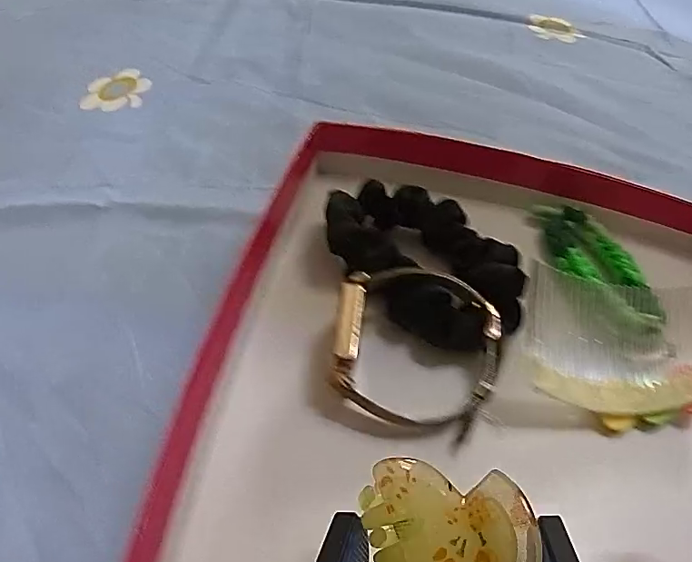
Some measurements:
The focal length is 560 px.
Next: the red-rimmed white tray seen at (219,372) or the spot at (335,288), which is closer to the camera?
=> The red-rimmed white tray seen at (219,372)
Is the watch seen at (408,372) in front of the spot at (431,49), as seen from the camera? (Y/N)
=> Y
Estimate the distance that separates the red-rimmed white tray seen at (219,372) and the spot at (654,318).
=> Around 6.5 inches
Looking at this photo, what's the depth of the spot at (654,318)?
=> Around 7.8 inches
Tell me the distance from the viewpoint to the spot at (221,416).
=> Around 7.2 inches
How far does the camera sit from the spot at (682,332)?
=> Around 8.4 inches
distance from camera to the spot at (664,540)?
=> Around 6.0 inches
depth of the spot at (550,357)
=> Around 7.5 inches
